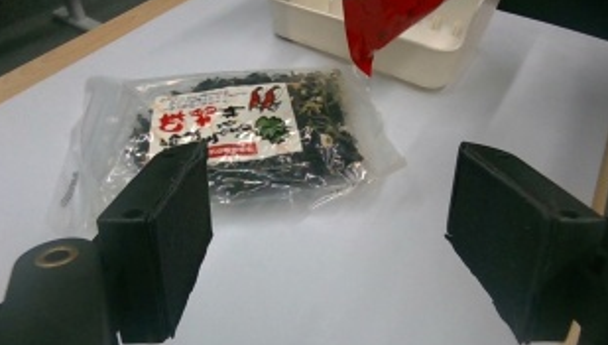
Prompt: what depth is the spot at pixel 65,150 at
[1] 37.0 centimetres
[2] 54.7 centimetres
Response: 1

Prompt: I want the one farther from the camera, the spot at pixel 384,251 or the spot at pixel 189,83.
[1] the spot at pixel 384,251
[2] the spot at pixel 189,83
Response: 2

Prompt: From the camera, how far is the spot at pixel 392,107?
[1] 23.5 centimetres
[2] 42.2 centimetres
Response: 2

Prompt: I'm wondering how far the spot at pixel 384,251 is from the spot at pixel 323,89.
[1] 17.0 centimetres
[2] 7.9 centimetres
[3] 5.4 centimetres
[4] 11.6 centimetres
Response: 1

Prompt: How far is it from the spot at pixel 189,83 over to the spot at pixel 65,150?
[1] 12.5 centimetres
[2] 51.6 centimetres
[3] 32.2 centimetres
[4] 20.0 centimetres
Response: 1

